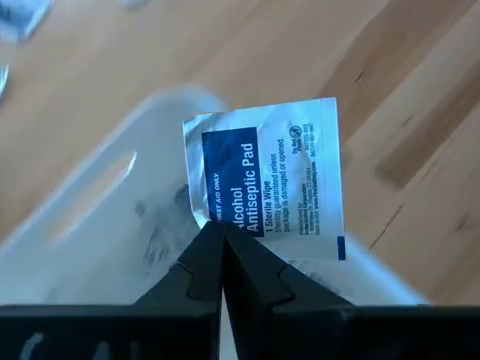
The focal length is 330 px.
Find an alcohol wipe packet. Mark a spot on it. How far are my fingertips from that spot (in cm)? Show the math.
Where the fingertips would meet: at (225, 240), depth ≈ 11.0 cm
Alcohol wipe packet: at (263, 150), depth ≈ 10.5 cm
Ahead = object depth − fingertip depth = 10.5 − 11.0 = -0.5 cm
Right of the fingertips ≈ 1.2 cm
Down from the fingertips ≈ -3.0 cm
Straight-line distance = √(ahead² + right² + down²) = √((-0.5)² + 1.2² + (-3.0)²) = 3.3 cm
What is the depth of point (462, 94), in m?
0.212
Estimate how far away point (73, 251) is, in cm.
19.5
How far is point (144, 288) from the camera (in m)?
0.201
